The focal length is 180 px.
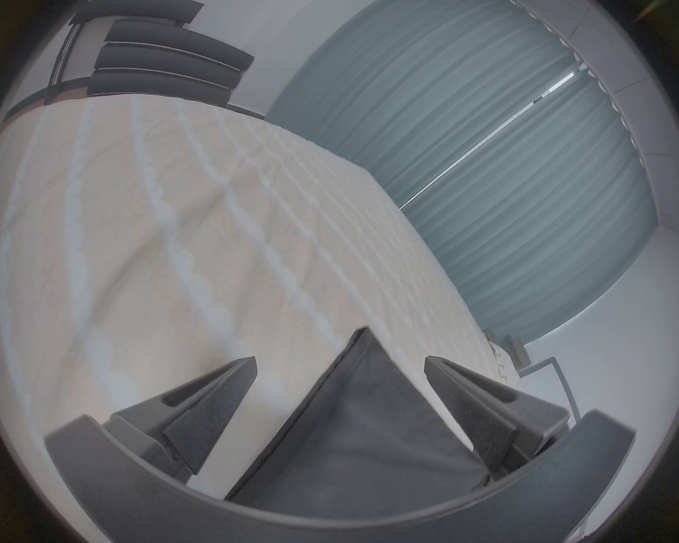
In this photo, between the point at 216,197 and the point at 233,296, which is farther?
the point at 216,197

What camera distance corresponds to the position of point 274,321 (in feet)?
0.45

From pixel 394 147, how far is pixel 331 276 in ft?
4.53

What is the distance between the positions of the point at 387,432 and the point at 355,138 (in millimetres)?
1642

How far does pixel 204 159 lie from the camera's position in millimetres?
166

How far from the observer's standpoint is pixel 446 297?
0.65 metres

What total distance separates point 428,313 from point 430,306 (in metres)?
0.05

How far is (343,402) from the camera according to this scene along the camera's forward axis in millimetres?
130

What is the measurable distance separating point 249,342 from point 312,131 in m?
1.80

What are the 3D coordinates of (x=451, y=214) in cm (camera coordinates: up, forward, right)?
(40.9, 116.2, 80.8)

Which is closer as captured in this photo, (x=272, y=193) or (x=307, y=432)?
(x=307, y=432)

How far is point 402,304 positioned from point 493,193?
1306mm

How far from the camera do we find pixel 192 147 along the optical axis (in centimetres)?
15.9

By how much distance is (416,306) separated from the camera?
0.35 meters

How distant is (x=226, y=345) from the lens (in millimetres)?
102

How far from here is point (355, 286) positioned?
0.788 ft

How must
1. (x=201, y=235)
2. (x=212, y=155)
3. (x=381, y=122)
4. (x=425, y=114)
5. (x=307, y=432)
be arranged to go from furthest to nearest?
(x=381, y=122) → (x=425, y=114) → (x=212, y=155) → (x=201, y=235) → (x=307, y=432)

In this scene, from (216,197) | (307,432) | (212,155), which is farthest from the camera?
(212,155)

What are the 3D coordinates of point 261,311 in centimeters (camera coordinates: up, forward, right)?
(-3.1, 13.3, -6.0)

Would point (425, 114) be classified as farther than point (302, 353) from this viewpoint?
Yes

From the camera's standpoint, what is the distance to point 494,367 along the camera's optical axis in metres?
0.77

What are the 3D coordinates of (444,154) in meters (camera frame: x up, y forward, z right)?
(0.809, 1.032, 0.734)

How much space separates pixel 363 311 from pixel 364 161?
141.3cm
